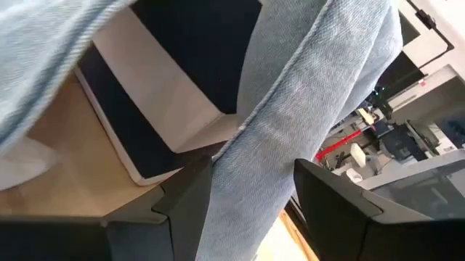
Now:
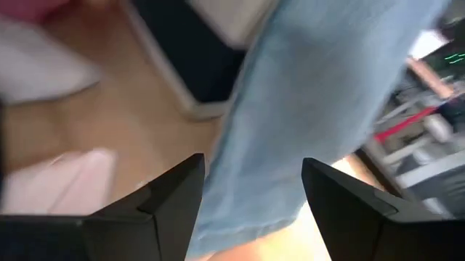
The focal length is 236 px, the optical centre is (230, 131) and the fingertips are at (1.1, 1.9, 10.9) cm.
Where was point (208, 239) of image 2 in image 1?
out of view
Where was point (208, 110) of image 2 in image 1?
[153, 180]
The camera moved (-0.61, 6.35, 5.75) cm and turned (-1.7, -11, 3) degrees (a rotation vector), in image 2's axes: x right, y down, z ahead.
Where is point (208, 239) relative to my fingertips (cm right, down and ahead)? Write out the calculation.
In image 1: out of view, so can't triangulate
Depth ~ 16.0 cm
Right of the camera = (x - centre x) * depth / focal length = (208 - 230) * 16.0 / 236 = -1.5 cm
Down from the camera = (y - centre y) * depth / focal length = (239 - 131) * 16.0 / 236 = 7.3 cm
Offset = (right, down, depth) - fingertips = (-1.5, 7.3, 16.0) - (1.1, 1.9, 10.9) = (-2.6, 5.4, 5.1) cm
Between the fingers? no
